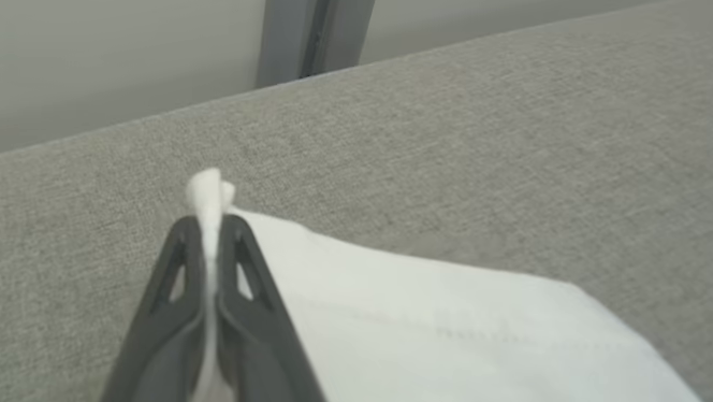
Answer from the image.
farther from viewpoint the surface at <700, 350> vs the surface at <217, 15>	surface at <217, 15>
straight-line distance the surface at <700, 350> to the surface at <712, 120> (cm)	9.6
distance the surface at <580, 132> to the surface at <217, 15> (cm)	31.7
the surface at <82, 81> z distance from camera (cm)	40.3
